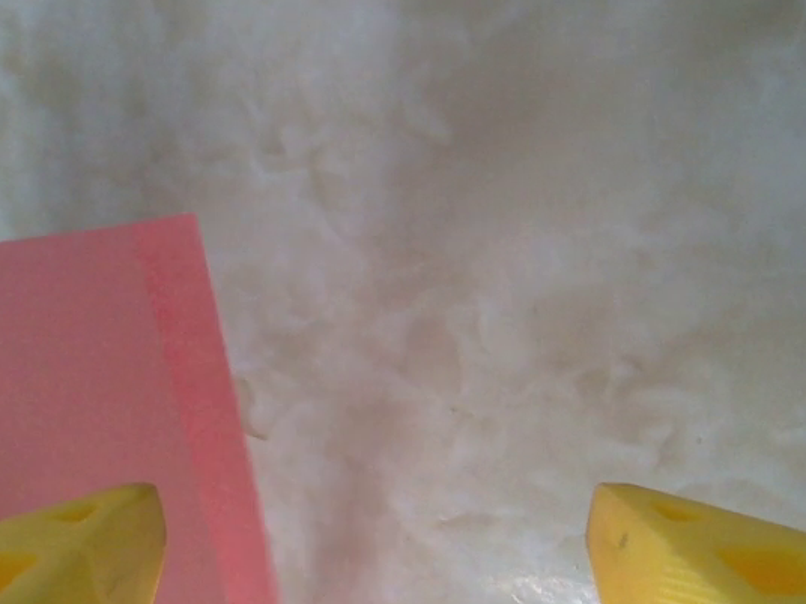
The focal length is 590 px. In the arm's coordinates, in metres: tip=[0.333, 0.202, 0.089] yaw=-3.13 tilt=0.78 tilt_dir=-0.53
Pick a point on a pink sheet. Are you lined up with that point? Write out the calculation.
Pink sheet: pixel (60, 367)
Where the gripper would land if lowered straight down: (572, 405)
Offset right in the picture: about -0.103 m
Offset up in the picture: about 0.010 m
Picture right, in the arm's axes = (cos(yaw), sin(yaw)) = (cos(-3.13), sin(-3.13)) = (-1.000, -0.012)
Picture up, in the arm's axes = (-sin(yaw), cos(yaw)) = (0.012, -1.000)
Move = offset right * picture right + offset up * picture up = -0.103 * (-1.000, -0.012) + 0.010 * (0.012, -1.000) = (0.103, -0.009) m
New position = tip + move = (0.333, 0.202) + (0.103, -0.009) = (0.436, 0.193) m
Distance to move = sqrt(0.103^2 + (-0.009)^2) = 0.103 m
Lined up (within 0.02 m)? 0.103 >= 0.02, so no
